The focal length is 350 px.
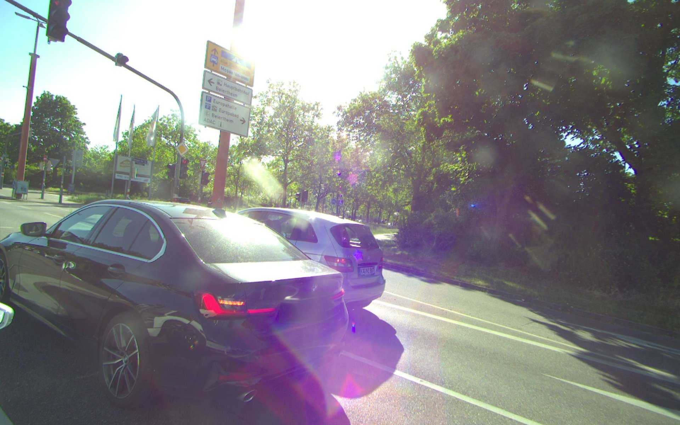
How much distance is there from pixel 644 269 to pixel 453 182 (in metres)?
7.47

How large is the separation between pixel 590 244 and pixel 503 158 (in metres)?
4.29

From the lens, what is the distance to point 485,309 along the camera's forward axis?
26.7 ft

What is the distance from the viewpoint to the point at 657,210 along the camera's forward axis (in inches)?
514

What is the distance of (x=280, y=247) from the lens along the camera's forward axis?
131 inches

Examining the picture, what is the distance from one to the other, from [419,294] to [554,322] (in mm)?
2966

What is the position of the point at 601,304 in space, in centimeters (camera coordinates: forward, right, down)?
(949, 705, 216)

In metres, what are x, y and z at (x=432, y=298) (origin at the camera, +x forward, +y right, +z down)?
(8.55, 2.22, 1.79)

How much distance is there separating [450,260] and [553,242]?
378cm

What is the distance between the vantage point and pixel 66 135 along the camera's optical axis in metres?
53.1

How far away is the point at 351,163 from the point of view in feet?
97.7

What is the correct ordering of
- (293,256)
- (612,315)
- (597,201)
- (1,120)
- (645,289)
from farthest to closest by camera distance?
1. (1,120)
2. (597,201)
3. (645,289)
4. (612,315)
5. (293,256)

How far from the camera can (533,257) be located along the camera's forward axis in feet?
41.1

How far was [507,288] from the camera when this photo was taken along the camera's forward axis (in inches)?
417

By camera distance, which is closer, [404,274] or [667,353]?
[667,353]

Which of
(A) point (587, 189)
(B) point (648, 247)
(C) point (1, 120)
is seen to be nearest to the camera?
(B) point (648, 247)

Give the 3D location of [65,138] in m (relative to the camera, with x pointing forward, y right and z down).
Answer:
(54.21, -42.84, -12.48)

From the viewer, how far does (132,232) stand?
108 inches

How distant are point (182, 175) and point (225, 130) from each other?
240 cm

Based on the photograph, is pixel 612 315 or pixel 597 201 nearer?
pixel 612 315

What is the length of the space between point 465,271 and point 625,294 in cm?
471

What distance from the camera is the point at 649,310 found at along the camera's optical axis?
9.49 meters

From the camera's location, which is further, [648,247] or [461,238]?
[461,238]
